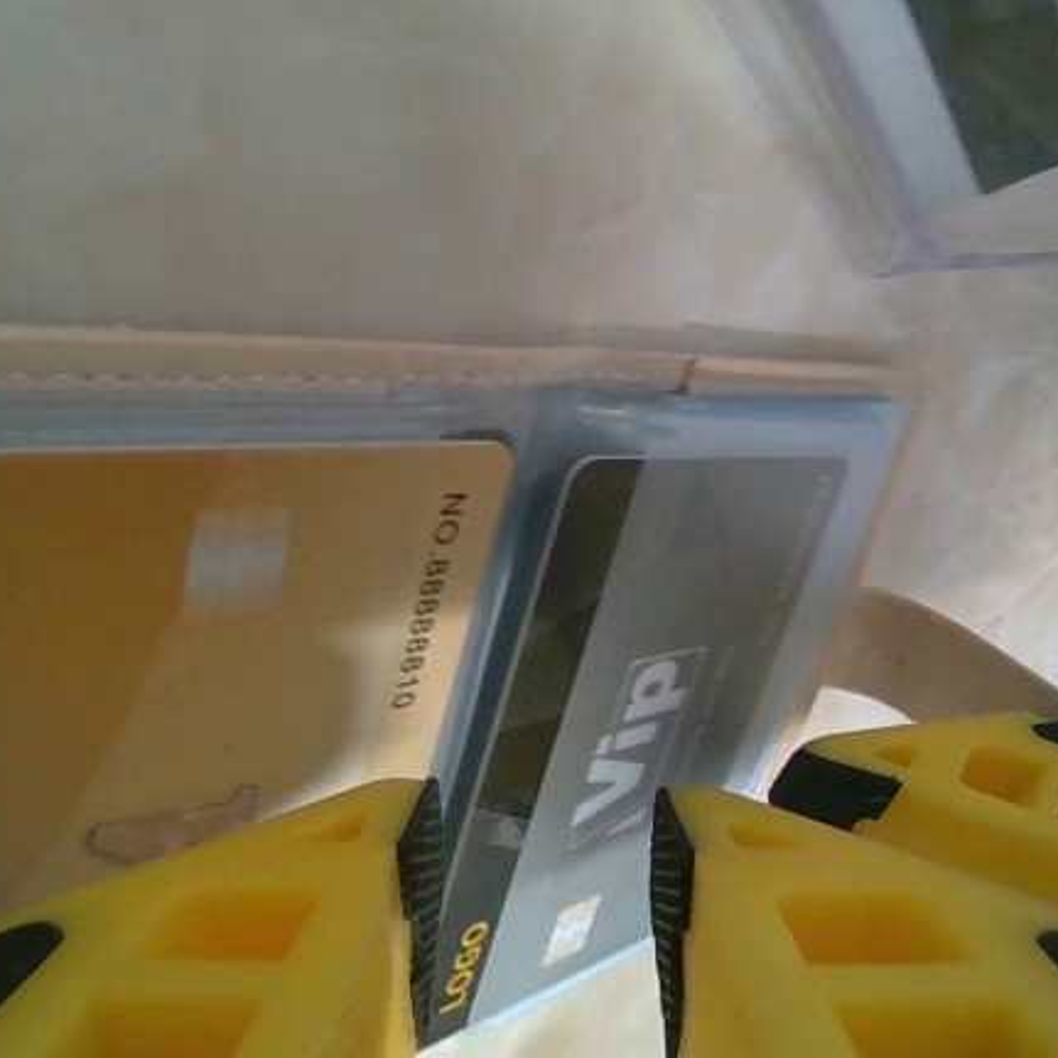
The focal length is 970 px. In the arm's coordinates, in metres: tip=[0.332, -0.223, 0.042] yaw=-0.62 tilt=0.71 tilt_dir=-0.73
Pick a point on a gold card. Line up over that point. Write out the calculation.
Gold card: at (123, 654)
Spot straight below the gripper: (421, 706)
Offset right in the image ≈ -0.028 m
Offset up in the image ≈ 0.020 m
Image right, in the arm's axes = (cos(yaw), sin(yaw)) = (cos(-0.62), sin(-0.62)) = (0.814, -0.581)
Image up, in the arm's axes = (-sin(yaw), cos(yaw)) = (0.581, 0.814)
Move = offset right × image right + offset up × image up = -0.028 × (0.814, -0.581) + 0.020 × (0.581, 0.814) = (-0.011, 0.033) m
Goal = tip + move = (0.332, -0.223) + (-0.011, 0.033) = (0.321, -0.190) m
Length of the move = √((-0.011)² + 0.033²) = 0.035 m
Lined up before moving (within 0.02 m)? 0.035 ≥ 0.02, so no
